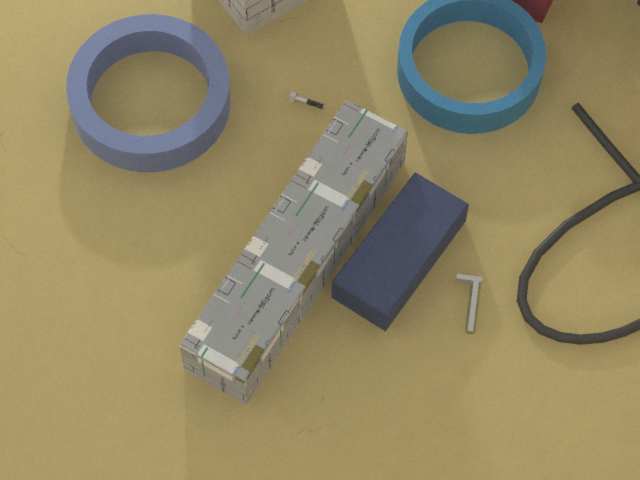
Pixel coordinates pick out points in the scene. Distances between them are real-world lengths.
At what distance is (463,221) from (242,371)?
0.175m

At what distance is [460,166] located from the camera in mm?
1055

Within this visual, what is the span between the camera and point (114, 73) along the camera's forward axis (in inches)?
42.64

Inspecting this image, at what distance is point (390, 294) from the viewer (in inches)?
38.93

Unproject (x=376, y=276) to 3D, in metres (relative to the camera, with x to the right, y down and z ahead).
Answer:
(0.033, 0.021, 0.994)

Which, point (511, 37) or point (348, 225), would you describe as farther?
point (511, 37)

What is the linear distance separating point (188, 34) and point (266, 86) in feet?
0.195

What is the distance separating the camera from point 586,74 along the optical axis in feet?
3.558

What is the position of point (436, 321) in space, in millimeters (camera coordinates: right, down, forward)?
(69, 48, 1008)

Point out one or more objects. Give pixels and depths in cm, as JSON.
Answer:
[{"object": "hex key", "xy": [472, 299], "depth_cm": 100.9}]

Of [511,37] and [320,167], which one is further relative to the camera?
[511,37]

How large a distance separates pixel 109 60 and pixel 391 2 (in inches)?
7.38

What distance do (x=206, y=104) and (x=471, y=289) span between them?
199 millimetres

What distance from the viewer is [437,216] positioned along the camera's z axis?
39.82 inches

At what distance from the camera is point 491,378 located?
99.3cm

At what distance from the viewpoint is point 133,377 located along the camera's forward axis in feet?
3.254

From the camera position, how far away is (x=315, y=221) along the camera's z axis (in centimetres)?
99.2
